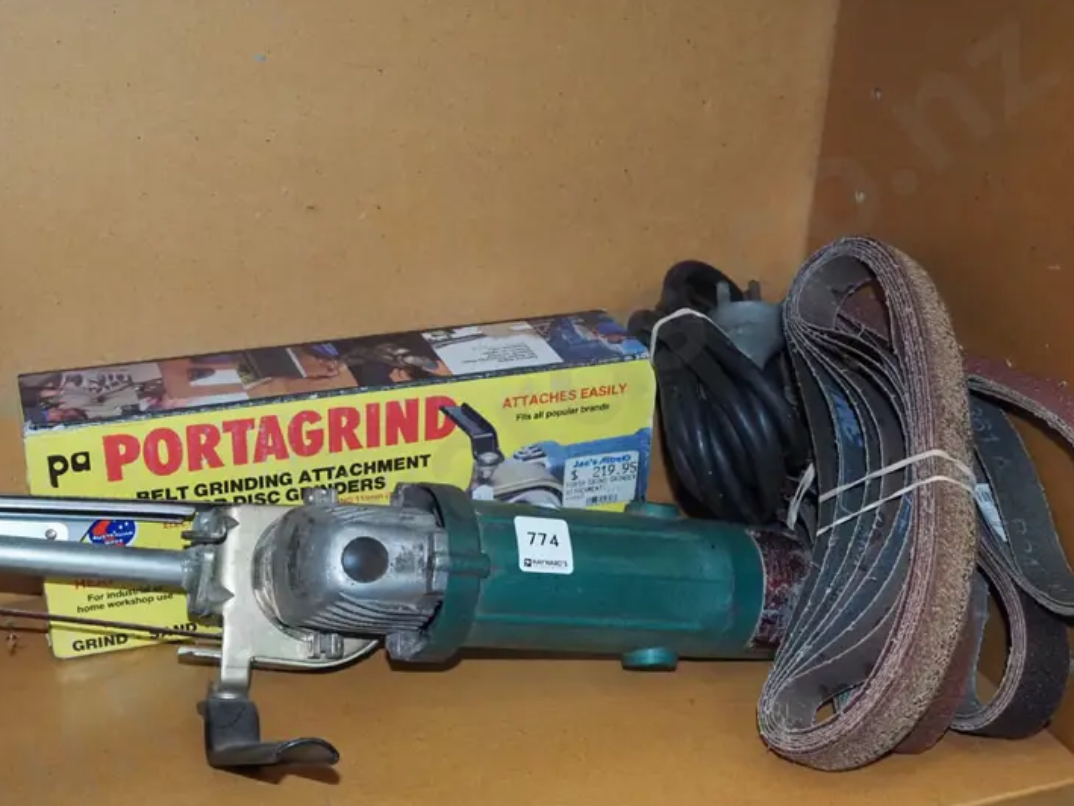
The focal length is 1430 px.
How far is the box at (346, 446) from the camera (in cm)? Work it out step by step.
Edges: (26, 486), (655, 417)
Real size ≈ 32.0 cm
Apparent size = sqrt((655 - 26)^2 + (486 - 417)^2) = 633 px
Depth = focal length * real size / apparent size = 1430 * 32.0 / 633 = 72.3 cm
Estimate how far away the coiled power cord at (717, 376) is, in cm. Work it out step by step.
Edges: (690, 260), (748, 524)
Real size ≈ 14.2 cm
Apparent size = sqrt((748 - 690)^2 + (524 - 260)^2) = 270 px
Depth = focal length * real size / apparent size = 1430 * 14.2 / 270 = 75.2 cm
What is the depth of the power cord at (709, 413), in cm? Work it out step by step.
Edges: (694, 260), (753, 525)
Real size ≈ 14.3 cm
Apparent size = sqrt((753 - 694)^2 + (525 - 260)^2) = 271 px
Depth = focal length * real size / apparent size = 1430 * 14.3 / 271 = 75.5 cm
